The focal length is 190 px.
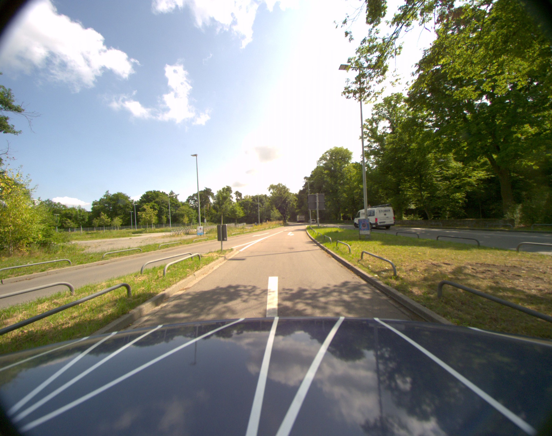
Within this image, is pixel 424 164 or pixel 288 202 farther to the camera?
pixel 288 202

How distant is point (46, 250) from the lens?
1174 centimetres

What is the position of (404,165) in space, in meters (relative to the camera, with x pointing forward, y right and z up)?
(24.52, 16.11, 6.91)

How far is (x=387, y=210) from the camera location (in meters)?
18.6

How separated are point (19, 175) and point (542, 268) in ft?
70.1

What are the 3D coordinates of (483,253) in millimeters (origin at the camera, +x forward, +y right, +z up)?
(6986, 7423, -1186)

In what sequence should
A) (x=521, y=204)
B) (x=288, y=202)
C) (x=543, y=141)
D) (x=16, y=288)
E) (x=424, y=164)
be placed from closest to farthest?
(x=16, y=288), (x=543, y=141), (x=521, y=204), (x=424, y=164), (x=288, y=202)

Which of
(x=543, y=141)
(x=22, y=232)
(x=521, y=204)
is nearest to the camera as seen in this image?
(x=22, y=232)

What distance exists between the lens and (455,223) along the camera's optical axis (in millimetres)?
20035

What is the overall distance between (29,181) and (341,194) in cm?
5129

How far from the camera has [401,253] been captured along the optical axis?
23.9 ft

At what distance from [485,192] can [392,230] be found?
18.7m

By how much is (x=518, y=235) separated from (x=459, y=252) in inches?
394

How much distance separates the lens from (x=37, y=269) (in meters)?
7.72

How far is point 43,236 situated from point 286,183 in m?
57.6

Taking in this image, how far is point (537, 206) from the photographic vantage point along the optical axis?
49.3 feet

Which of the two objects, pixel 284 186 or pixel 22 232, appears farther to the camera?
pixel 284 186

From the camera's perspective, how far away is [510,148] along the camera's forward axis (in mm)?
14990

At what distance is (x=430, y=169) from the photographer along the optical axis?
22336 millimetres

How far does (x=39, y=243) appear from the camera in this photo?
11.2 metres

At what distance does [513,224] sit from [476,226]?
2434mm

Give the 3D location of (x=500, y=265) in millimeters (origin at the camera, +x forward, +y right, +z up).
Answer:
(5082, 5846, -1197)

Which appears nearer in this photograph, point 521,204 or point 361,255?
point 361,255
